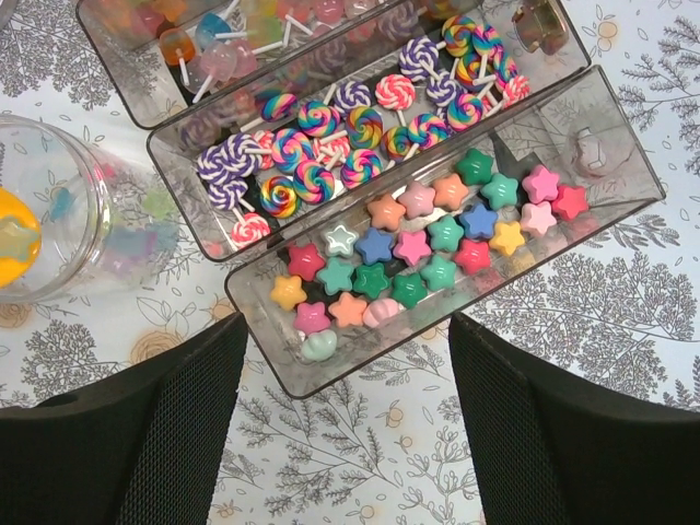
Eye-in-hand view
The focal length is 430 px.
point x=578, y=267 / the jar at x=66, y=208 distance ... 30 cm
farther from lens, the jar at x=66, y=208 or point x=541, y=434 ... the jar at x=66, y=208
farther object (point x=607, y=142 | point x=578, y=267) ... point x=578, y=267
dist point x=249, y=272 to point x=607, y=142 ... 23 cm
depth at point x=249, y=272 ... 29 cm
